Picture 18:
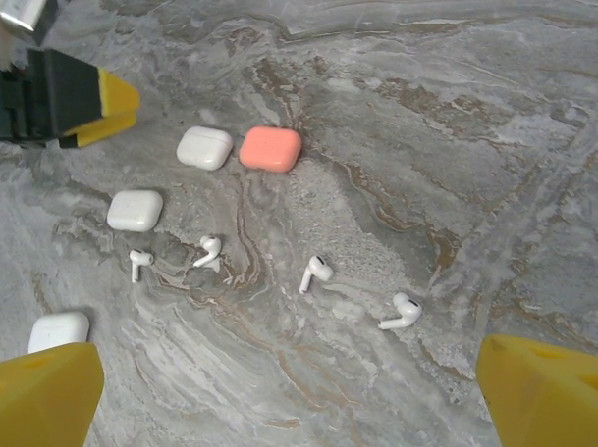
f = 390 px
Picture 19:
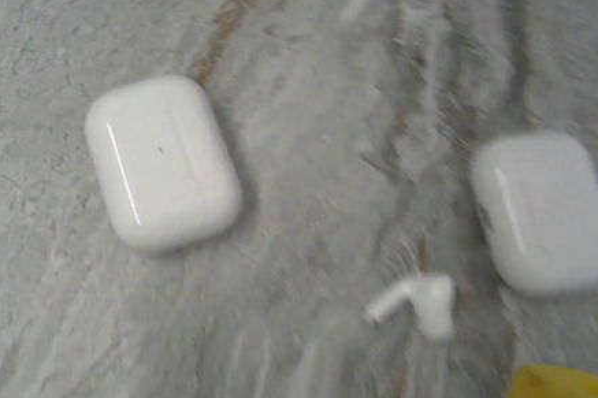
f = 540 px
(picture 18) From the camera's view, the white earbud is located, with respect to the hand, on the right.
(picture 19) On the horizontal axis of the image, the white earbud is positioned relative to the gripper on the right.
